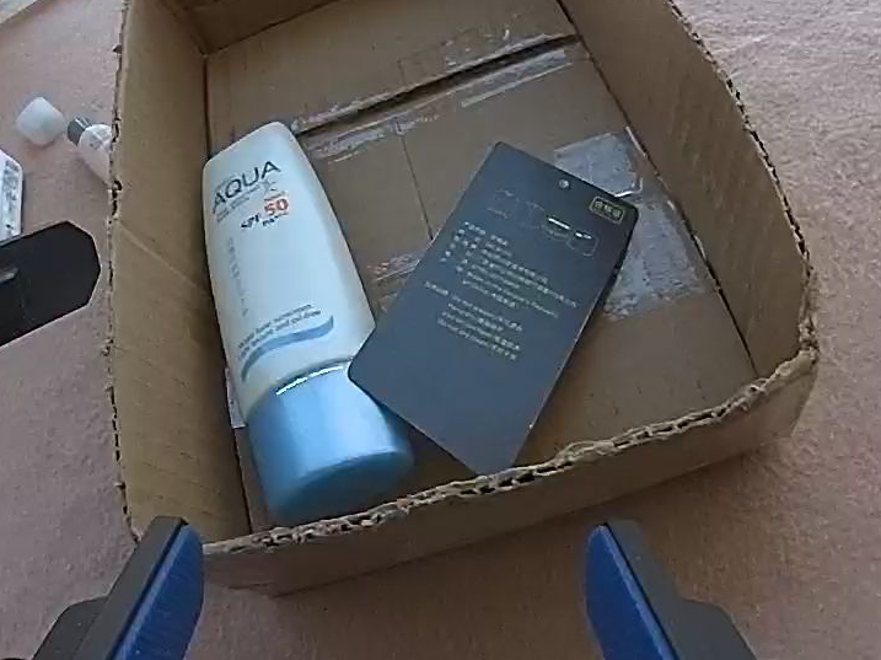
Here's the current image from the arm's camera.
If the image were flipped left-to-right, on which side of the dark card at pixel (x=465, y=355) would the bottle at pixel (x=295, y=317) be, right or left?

right

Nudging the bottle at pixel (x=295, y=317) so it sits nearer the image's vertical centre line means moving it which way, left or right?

right

